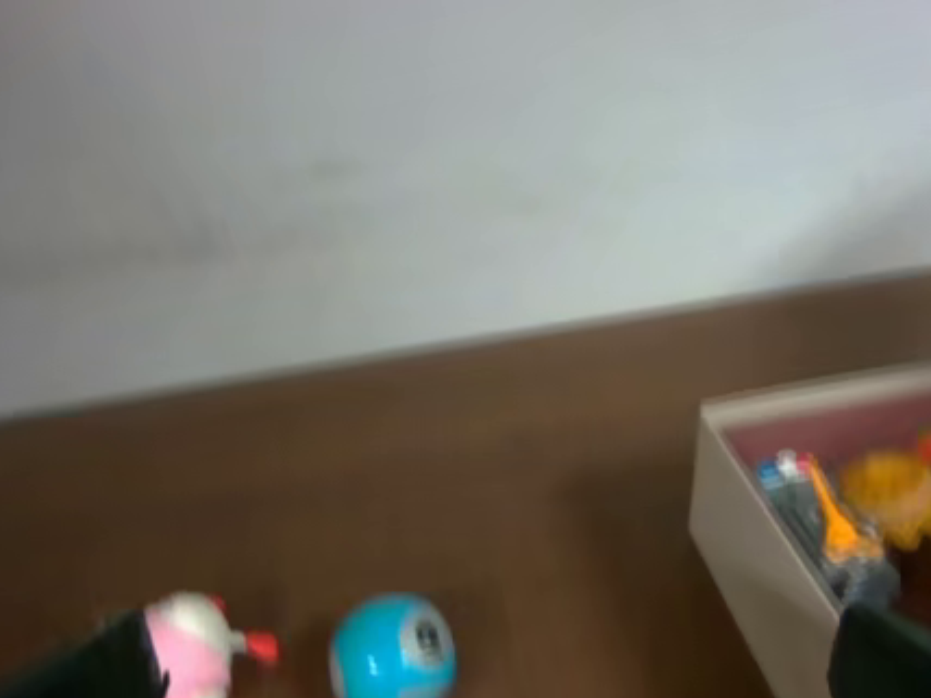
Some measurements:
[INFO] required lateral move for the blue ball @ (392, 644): Left
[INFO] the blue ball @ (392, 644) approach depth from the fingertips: 16.4cm
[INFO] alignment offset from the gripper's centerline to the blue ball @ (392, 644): 4.9cm left, 16.9cm down
